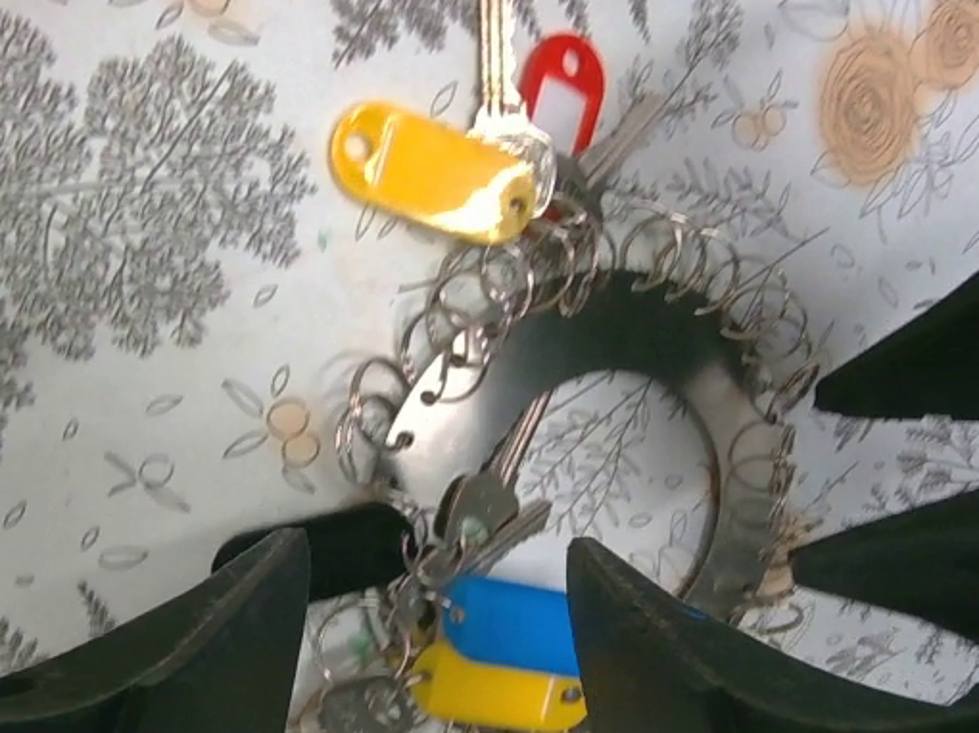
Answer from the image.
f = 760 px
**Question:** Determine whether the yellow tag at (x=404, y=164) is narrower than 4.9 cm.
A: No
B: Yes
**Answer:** B

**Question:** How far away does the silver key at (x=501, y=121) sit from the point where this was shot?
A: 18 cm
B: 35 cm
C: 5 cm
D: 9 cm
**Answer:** A

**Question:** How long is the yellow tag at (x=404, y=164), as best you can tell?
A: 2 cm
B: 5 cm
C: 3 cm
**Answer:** B

